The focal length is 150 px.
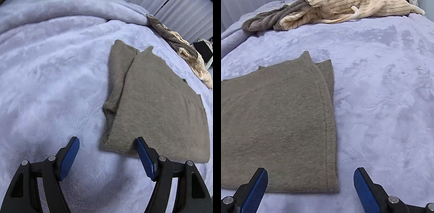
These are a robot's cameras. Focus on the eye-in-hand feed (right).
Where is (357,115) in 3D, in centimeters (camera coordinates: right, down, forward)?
(4.3, 1.2, 21.3)

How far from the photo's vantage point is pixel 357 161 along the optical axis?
16.5cm

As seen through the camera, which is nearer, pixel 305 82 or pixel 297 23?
pixel 305 82

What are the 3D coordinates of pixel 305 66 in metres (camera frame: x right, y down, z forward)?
(-0.043, -0.084, 0.303)

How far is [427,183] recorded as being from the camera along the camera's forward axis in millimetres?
130

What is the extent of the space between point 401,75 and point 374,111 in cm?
11.3

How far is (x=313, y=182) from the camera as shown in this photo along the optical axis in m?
0.151

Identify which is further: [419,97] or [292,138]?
[419,97]

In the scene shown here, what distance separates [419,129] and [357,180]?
0.138 meters

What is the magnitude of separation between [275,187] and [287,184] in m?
0.017

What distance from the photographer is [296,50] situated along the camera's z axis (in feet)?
1.203

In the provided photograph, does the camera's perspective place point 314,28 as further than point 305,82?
Yes

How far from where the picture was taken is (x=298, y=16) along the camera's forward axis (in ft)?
1.548

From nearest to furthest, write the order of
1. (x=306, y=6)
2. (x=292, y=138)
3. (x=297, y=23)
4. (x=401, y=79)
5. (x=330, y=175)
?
1. (x=330, y=175)
2. (x=292, y=138)
3. (x=401, y=79)
4. (x=306, y=6)
5. (x=297, y=23)

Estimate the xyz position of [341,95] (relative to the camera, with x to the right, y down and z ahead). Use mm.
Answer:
(24, -19, 245)

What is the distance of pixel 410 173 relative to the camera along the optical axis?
14.4 cm

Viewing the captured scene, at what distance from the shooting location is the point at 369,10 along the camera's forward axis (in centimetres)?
49.5

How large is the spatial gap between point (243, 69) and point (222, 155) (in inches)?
10.44

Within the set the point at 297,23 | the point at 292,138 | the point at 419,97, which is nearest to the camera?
the point at 292,138

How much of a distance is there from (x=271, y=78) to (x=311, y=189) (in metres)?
0.244

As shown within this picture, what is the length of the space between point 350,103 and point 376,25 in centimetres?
36.5

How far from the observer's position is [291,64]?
0.315m

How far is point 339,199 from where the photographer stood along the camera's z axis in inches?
5.37
